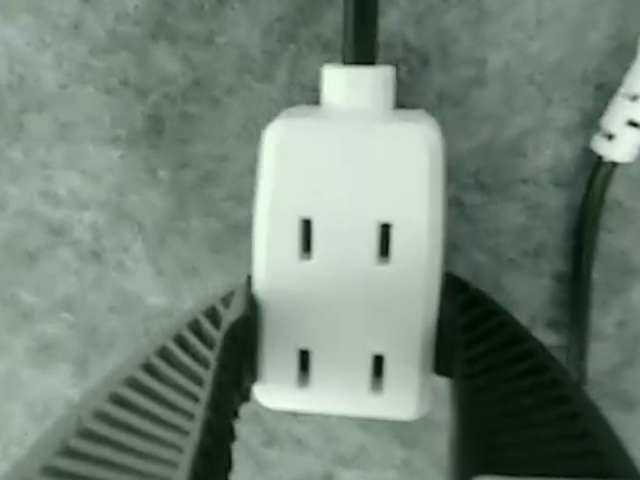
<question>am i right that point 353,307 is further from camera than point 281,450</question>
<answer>no</answer>
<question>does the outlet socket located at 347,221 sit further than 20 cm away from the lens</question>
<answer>no</answer>
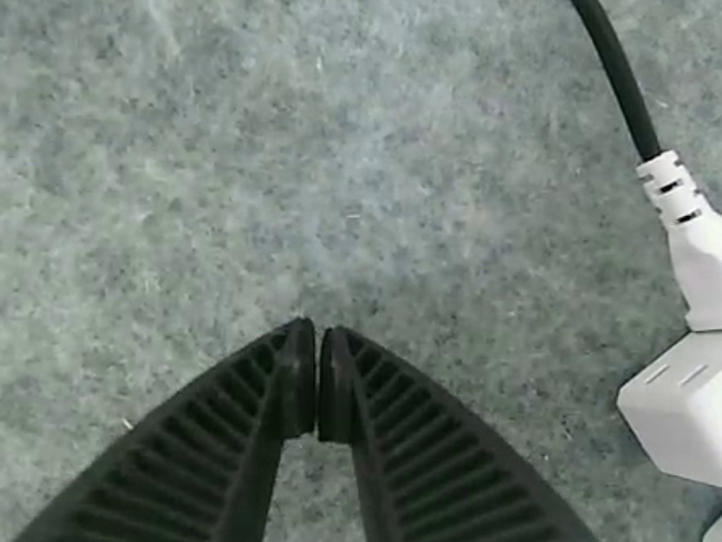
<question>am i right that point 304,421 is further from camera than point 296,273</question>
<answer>no</answer>
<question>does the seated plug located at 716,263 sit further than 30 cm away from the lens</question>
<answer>no</answer>
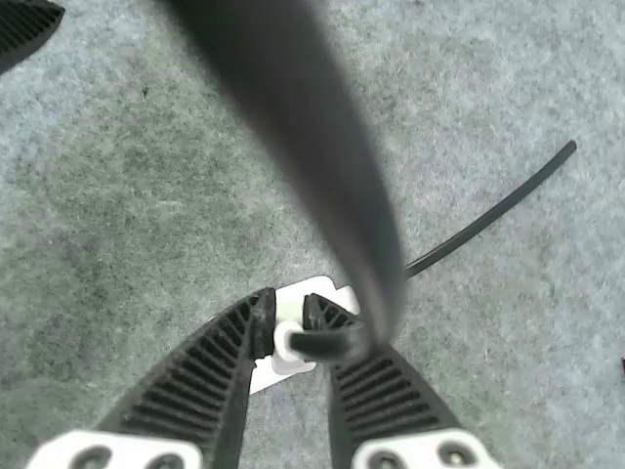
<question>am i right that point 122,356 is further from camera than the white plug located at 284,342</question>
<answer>yes</answer>
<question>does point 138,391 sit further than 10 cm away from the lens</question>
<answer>no</answer>
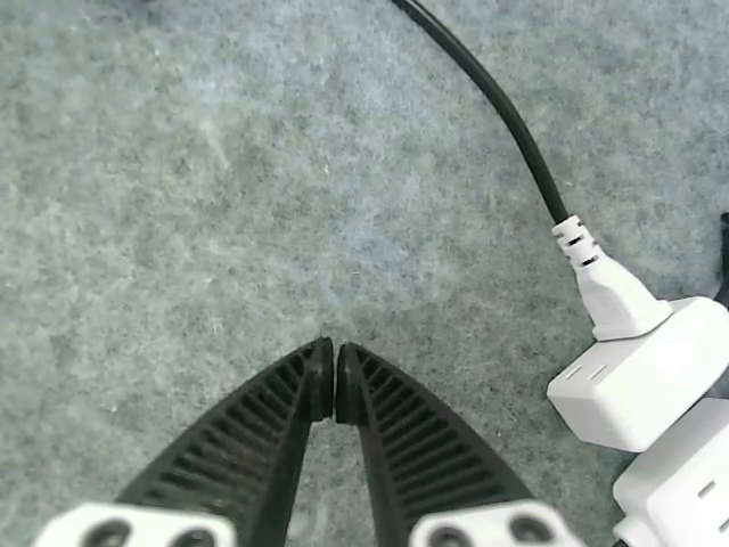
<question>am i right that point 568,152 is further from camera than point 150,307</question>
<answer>yes</answer>
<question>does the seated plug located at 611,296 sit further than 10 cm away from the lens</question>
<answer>yes</answer>
